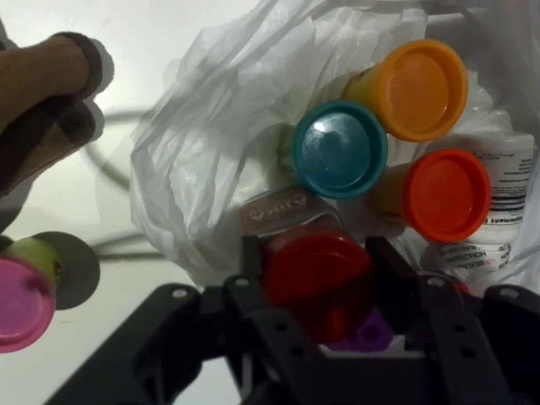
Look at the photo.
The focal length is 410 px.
The orange-lidded cup located at (419,90): how wide?
Answer: 5.2 centimetres
What's the distance to the pink-lidded cup located at (1,304) from the camera position?
Answer: 20.9 centimetres
How far apart, point to point, are the pink-lidded cup located at (1,304) and the orange-lidded cup located at (419,90)?
Answer: 24.2 centimetres
Along the viewing direction, how far away is the orange-lidded cup located at (419,90)?
Answer: 21.5 centimetres
